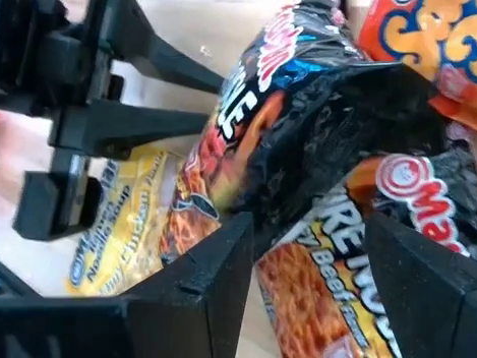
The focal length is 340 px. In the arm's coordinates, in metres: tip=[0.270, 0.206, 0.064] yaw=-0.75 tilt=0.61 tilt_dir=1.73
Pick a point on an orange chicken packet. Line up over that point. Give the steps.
Orange chicken packet: at (472, 53)
Where the gripper would land: (354, 220)
Error right in the image: about 0.044 m
Error up in the image: about 0.066 m
Image right, in the arm's axes = (cos(yaw), sin(yaw)) = (cos(-0.75), sin(-0.75)) = (0.732, -0.682)
Image up, in the arm's axes = (-sin(yaw), cos(yaw)) = (0.682, 0.732)
Move = error right * image right + error up * image up = 0.044 * (0.732, -0.682) + 0.066 * (0.682, 0.732) = (0.077, 0.018) m
Target = tip + move = (0.270, 0.206) + (0.077, 0.018) = (0.347, 0.224) m
Length of the move = sqrt(0.077^2 + 0.018^2) = 0.079 m
Lined up to begin with (within 0.02 m)? 0.079 >= 0.02, so no
